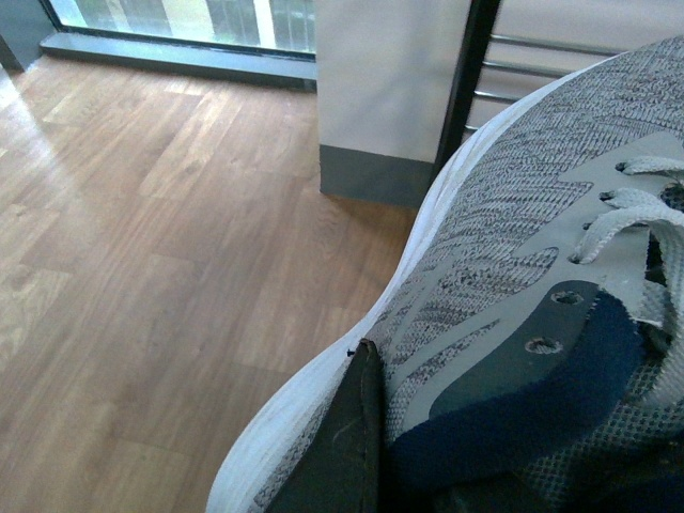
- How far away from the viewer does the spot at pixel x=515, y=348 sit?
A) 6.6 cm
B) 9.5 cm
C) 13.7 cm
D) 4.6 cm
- A)
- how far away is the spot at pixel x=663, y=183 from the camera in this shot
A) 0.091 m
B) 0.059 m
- A)
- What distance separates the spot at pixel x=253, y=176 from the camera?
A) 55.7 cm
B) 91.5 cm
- B)
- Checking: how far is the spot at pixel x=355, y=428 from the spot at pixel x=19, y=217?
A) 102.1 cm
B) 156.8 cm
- A)
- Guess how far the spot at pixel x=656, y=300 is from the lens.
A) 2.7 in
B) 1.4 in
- A)
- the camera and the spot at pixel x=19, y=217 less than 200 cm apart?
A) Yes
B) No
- A)
